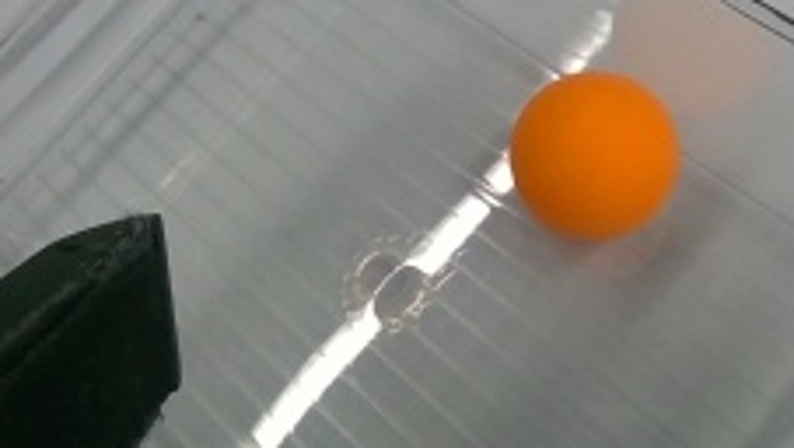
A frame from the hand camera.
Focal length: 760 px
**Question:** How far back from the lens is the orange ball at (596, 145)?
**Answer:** 17.3 cm, roughly.

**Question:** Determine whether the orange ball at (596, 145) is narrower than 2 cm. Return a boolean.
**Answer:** False

